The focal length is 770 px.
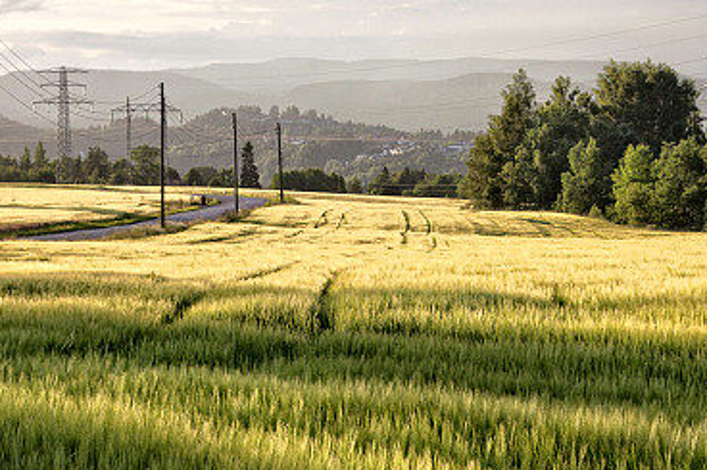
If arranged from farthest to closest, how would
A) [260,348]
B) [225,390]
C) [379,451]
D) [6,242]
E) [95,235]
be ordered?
[95,235], [6,242], [260,348], [225,390], [379,451]

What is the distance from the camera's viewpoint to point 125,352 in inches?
381

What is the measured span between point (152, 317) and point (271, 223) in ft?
198

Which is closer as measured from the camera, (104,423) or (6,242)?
(104,423)

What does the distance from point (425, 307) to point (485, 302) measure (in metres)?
1.30

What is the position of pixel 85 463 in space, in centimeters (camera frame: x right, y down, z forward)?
(-122, 107, 378)

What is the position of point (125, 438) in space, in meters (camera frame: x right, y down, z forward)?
(-1.14, 1.05, 4.12)

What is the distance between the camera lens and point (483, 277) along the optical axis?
60.0 feet

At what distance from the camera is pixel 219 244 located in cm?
4819

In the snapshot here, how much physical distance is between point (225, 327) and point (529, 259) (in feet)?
59.5

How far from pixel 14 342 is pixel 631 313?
27.5ft

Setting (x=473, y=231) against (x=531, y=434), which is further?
(x=473, y=231)

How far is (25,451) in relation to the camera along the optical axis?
4.13 m

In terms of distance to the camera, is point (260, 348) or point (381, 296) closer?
point (260, 348)

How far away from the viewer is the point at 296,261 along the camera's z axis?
1190 inches

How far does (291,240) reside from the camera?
5090cm

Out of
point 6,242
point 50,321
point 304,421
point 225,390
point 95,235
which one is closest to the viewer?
point 304,421

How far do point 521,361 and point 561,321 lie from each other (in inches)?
109

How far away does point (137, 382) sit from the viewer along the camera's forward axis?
637 cm

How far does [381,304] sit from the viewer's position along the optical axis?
13.3 m

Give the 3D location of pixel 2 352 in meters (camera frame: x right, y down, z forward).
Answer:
(-3.72, 1.29, 8.95)

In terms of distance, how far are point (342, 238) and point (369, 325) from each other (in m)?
40.5

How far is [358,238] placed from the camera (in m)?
51.8
